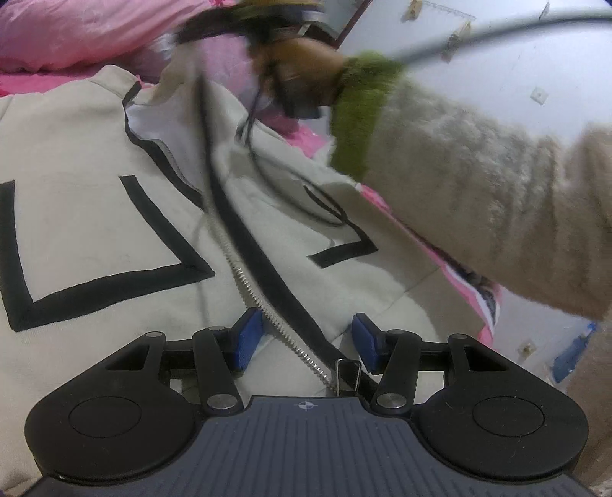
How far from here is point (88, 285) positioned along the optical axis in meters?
0.10

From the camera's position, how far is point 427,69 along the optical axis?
1.35 metres

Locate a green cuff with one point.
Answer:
(365, 113)

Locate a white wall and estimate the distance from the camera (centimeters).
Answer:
[497,57], 104.8 centimeters

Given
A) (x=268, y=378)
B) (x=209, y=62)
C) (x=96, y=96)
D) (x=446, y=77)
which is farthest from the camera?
(x=446, y=77)

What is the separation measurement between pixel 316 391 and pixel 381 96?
224 mm

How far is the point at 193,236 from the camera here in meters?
0.18

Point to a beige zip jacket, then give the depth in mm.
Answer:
(95, 229), 134 mm

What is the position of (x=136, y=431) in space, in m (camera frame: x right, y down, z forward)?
(-0.037, 0.039, 0.044)

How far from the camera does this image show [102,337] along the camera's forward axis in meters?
0.09

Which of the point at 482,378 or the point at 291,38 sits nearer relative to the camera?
the point at 482,378

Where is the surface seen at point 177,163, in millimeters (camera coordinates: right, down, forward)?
(-122, -81, 238)

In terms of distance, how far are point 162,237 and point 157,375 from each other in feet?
0.37

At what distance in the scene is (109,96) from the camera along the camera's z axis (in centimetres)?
27.5

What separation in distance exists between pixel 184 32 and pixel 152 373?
30.8cm

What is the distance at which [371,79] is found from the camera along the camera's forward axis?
0.21 m

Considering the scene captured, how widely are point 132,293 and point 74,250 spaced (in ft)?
0.16

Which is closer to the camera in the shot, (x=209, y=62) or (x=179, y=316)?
(x=179, y=316)

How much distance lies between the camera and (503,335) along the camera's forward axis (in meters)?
1.14

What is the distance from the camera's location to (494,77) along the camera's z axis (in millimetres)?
1093
